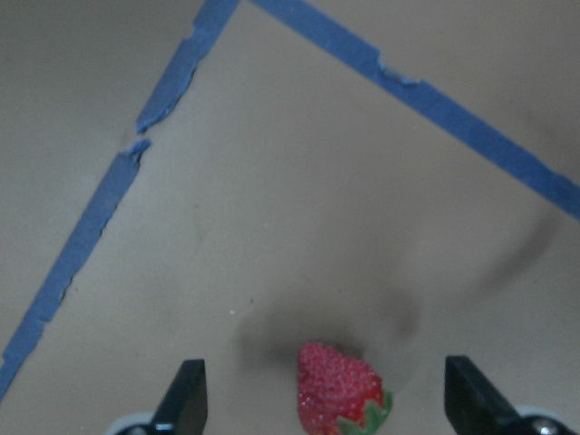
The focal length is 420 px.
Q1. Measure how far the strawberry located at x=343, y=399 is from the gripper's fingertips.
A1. 22 mm away.

